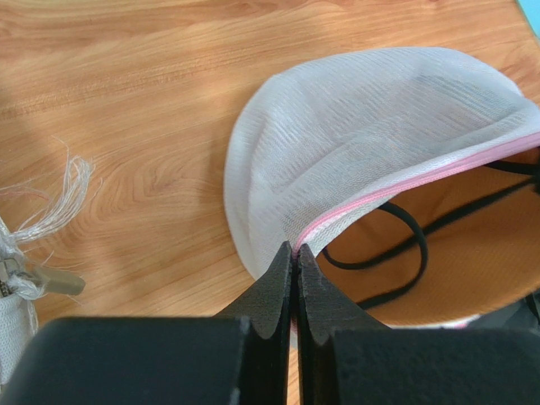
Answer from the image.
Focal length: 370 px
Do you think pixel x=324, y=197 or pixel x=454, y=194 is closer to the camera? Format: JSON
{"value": "pixel x=324, y=197"}

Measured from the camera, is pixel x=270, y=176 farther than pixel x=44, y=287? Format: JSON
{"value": true}

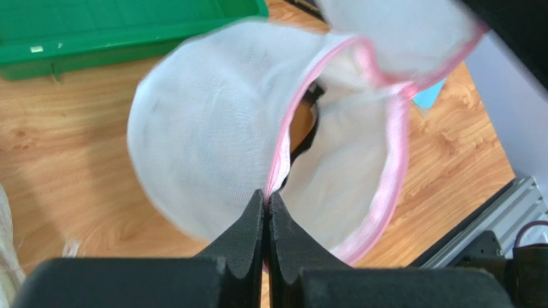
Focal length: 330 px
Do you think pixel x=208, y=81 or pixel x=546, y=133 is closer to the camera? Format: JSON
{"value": "pixel x=208, y=81"}

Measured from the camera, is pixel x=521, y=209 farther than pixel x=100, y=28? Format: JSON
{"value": true}

